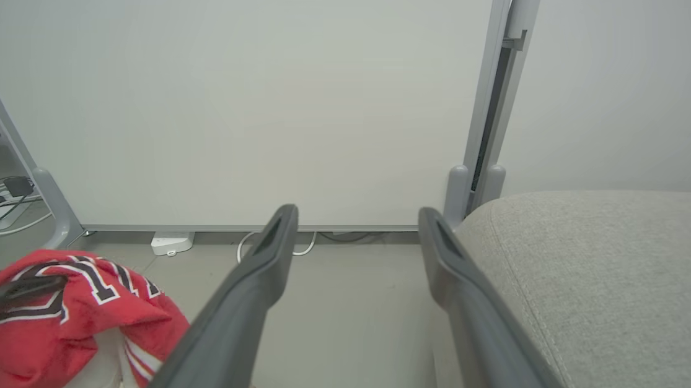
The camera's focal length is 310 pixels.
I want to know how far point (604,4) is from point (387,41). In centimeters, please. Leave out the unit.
36.2
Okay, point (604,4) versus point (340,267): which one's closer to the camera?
point (604,4)
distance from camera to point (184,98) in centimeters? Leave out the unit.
59.6
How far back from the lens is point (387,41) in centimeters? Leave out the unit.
51.9
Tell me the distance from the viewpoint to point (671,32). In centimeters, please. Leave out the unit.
46.7
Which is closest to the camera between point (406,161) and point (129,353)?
point (129,353)
